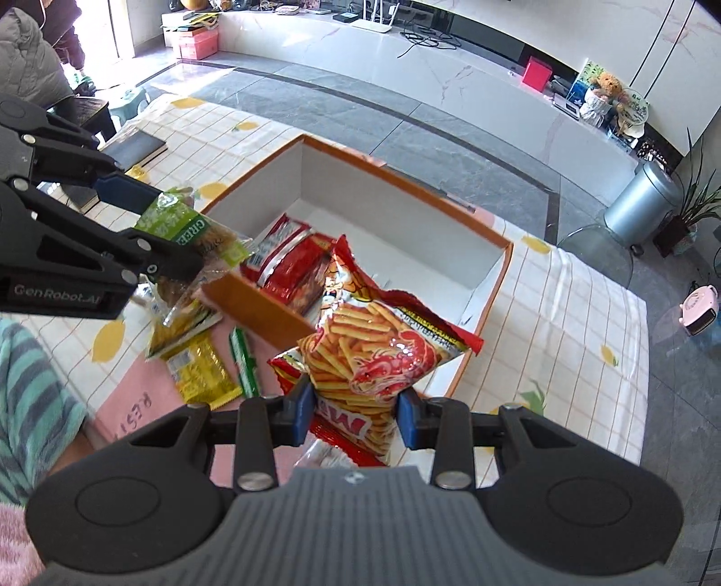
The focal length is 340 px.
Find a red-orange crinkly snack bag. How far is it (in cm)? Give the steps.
Pixel: (376, 341)
Edges: (319, 414), (409, 294)
Apparent span = sqrt((409 - 319)**2 + (414 - 294)**2) = 150 px
Actual span ~ 5.8 cm
Distance = focal length * actual span / apparent span = 340 * 5.8 / 150 = 13.1 cm
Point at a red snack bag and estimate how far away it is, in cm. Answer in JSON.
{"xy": [289, 263], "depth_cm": 39.4}
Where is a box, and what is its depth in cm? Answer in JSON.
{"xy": [189, 45], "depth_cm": 140.3}
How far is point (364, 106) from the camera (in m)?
1.35
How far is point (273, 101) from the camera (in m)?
1.30
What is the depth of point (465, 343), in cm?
12.6
